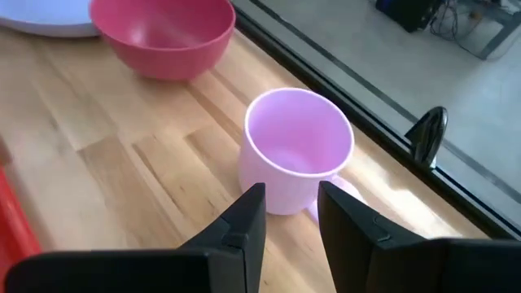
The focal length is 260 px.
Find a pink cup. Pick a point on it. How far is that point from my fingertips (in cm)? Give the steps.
Where the fingertips would meet: pixel (291, 192), depth ~ 10.9 cm
Pink cup: pixel (297, 147), depth ~ 26.8 cm
Ahead = object depth - fingertip depth = 26.8 - 10.9 = 15.9 cm
Right of the fingertips ~ 2.2 cm
Down from the fingertips ~ -1.9 cm
Straight-line distance = sqrt(ahead**2 + right**2 + down**2) = sqrt(15.9**2 + 2.2**2 + (-1.9)**2) = 16.2 cm
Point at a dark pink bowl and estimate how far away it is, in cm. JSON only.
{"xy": [167, 36], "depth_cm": 34.4}
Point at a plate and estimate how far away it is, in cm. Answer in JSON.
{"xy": [50, 24], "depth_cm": 30.2}
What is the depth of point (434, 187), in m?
0.302
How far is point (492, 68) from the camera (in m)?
2.317
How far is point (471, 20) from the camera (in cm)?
235.6
